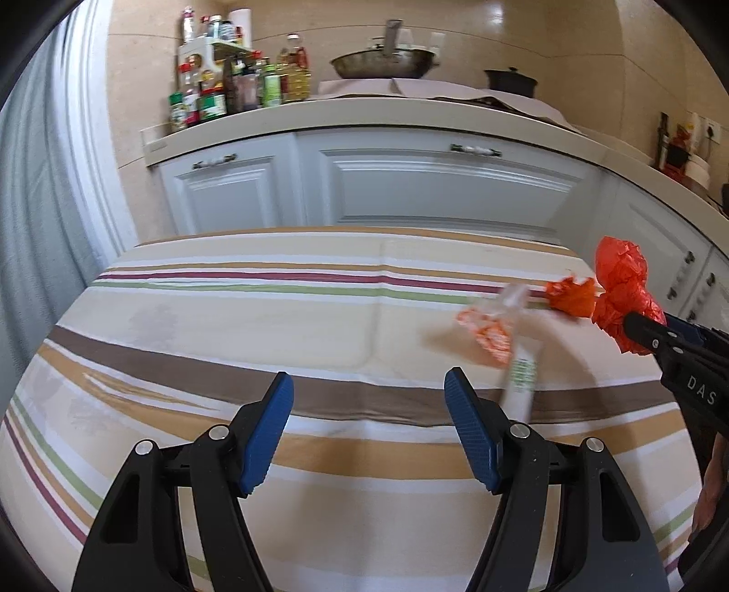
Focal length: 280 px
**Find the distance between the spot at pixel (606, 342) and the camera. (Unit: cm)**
19.4 centimetres.

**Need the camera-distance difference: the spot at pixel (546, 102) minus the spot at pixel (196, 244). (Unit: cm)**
42.3 centimetres.

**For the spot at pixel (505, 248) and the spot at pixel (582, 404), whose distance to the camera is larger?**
The spot at pixel (505, 248).

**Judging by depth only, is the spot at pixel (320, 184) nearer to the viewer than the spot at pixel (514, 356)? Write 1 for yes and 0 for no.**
0

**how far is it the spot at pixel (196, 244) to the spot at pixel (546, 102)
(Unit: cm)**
135.0 centimetres.

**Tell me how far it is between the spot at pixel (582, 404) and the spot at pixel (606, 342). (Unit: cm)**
9.0 centimetres.

